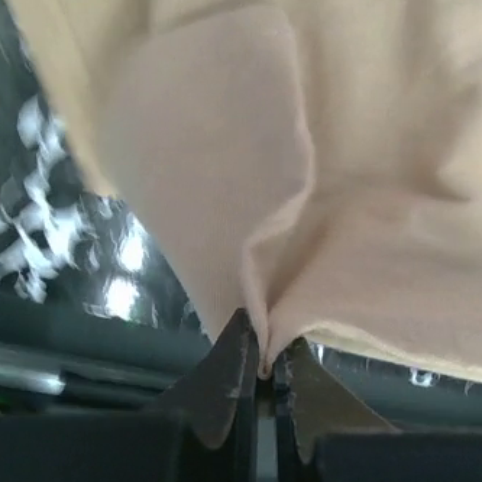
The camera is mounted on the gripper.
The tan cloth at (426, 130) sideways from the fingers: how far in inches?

2.6 inches right

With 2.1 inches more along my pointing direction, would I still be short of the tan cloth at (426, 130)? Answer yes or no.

Yes

